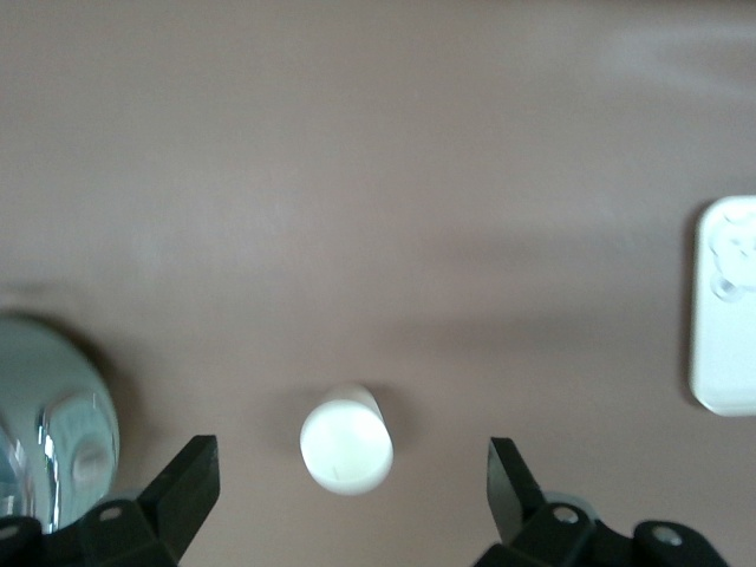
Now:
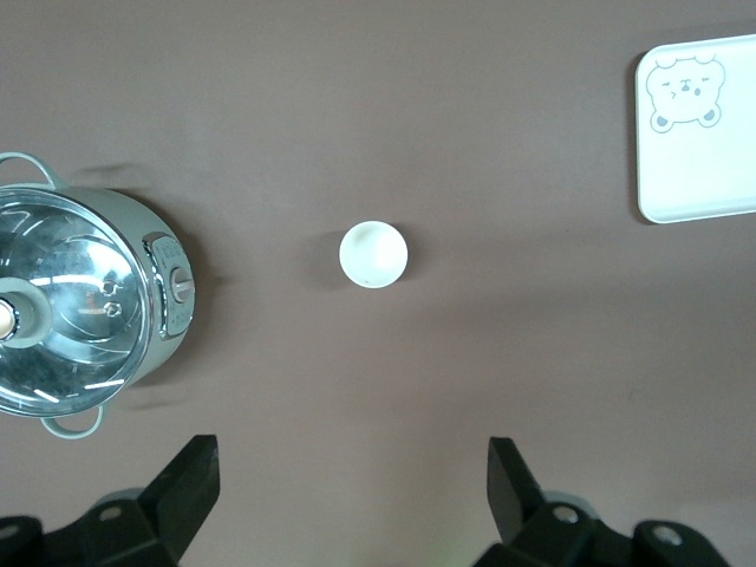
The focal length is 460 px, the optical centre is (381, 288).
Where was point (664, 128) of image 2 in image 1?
[730, 294]
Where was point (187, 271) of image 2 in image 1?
[105, 435]
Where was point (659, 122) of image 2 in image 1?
[724, 287]
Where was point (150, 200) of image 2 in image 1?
[79, 328]
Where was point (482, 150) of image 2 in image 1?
[498, 303]
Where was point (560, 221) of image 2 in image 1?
[590, 397]
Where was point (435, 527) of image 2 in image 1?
out of view
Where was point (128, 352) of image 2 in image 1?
hidden
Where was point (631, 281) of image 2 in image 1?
[675, 477]
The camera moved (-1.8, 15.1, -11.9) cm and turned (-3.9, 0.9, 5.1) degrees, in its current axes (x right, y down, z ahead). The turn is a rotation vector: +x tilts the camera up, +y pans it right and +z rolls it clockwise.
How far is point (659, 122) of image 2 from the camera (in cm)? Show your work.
Match in image 1: (724, 287)
Lens distortion: small
Corrected for the turn = (724, 287) rotated by (3.9, -0.9, -5.1) degrees = (712, 226)
Shift in y = 226 − 122 = 104 px
Pixels from centre = 226 − 288 = -62 px
Depth = (focal length × move down − pixels from centre × move ahead) ÷ shift = (460 × 15.1 − (-62) × (-11.9)) ÷ 104 = (6946 − 737.8) ÷ 104 = 6208.2 ÷ 104 = 59.7 cm
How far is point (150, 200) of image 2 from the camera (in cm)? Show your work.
Match in image 1: (79, 328)
Lens distortion: small
Corrected for the turn = (79, 328) rotated by (3.9, -0.9, -5.1) degrees = (74, 324)
Shift in y = 324 − 200 = 124 px
Pixels from centre = 324 − 288 = 36 px
Depth = (focal length × move down − pixels from centre × move ahead) ÷ shift = (460 × 15.1 − 36 × (-11.9)) ÷ 124 = (6946 − (-428.4)) ÷ 124 = 7374.4 ÷ 124 = 59.5 cm
